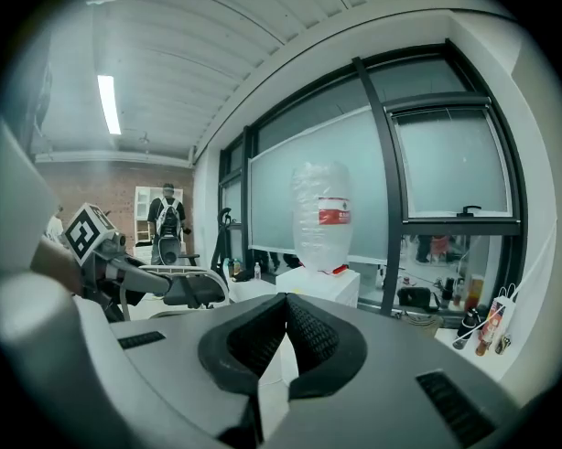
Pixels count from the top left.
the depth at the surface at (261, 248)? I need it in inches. about 68.6 inches
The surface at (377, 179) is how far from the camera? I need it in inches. about 32.2 inches
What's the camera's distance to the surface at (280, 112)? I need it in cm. about 148.2 centimetres
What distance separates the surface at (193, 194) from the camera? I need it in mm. about 3020 millimetres
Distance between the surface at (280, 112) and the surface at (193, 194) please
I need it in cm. about 269.7 centimetres
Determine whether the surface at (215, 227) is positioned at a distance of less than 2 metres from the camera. no
